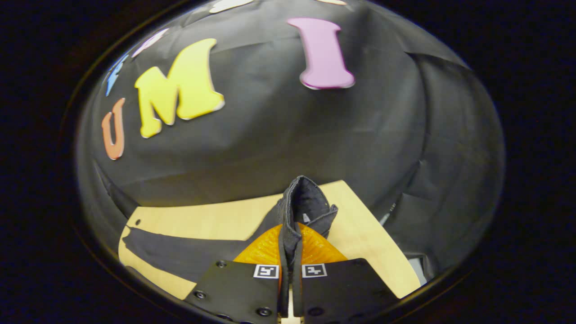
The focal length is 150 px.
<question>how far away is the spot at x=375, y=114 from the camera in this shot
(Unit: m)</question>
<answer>0.366 m</answer>
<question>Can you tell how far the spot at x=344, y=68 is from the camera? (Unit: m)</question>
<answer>0.296 m</answer>
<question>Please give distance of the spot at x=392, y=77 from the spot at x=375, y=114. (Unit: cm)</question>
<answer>18.4 cm</answer>
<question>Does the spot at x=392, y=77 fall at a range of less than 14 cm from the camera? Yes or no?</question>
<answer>No</answer>
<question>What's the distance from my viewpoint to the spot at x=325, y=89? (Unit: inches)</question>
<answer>13.0 in</answer>
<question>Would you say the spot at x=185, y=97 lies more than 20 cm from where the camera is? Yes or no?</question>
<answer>Yes</answer>
